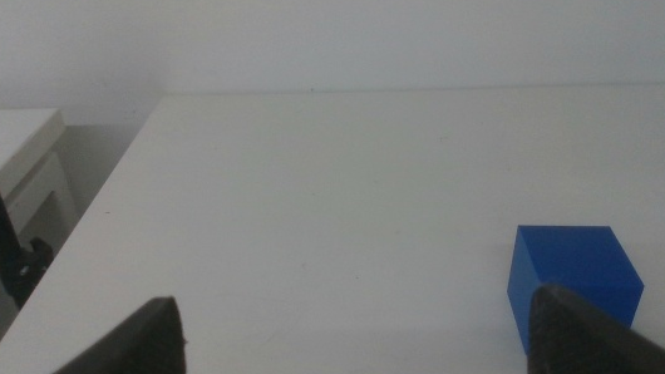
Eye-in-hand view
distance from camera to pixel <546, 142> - 52 centimetres
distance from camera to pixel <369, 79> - 62 centimetres
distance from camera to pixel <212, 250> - 41 centimetres
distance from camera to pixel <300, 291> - 36 centimetres
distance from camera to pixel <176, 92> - 64 centimetres
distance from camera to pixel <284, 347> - 33 centimetres
